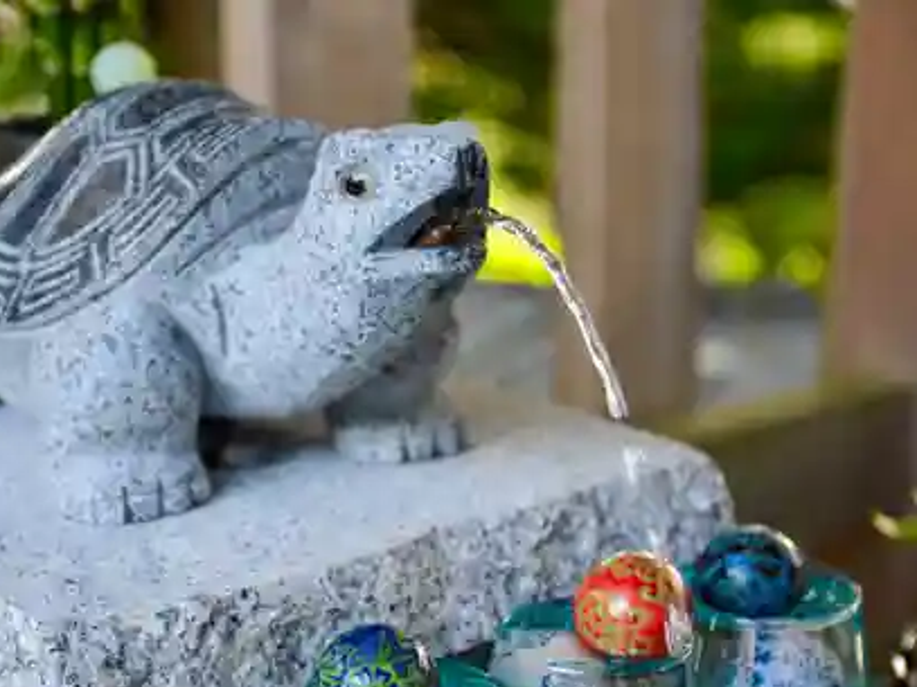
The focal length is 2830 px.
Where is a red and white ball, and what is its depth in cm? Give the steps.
Pixel: (634, 609)
Endpoints: (575, 595), (690, 620)
Apparent span = sqrt((690 - 575)^2 + (620 - 595)^2) = 118 px
Actual span ≈ 5.5 cm
Distance = focal length * actual span / apparent span = 2830 * 5.5 / 118 = 131.9 cm
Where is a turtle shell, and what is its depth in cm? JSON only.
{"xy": [116, 203], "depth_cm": 140.1}
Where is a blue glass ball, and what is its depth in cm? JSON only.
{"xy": [372, 683], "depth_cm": 122.4}
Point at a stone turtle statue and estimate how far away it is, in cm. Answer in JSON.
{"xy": [190, 289], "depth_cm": 138.9}
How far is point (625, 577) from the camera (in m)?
1.321
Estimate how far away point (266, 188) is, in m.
1.397
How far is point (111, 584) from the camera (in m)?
1.307
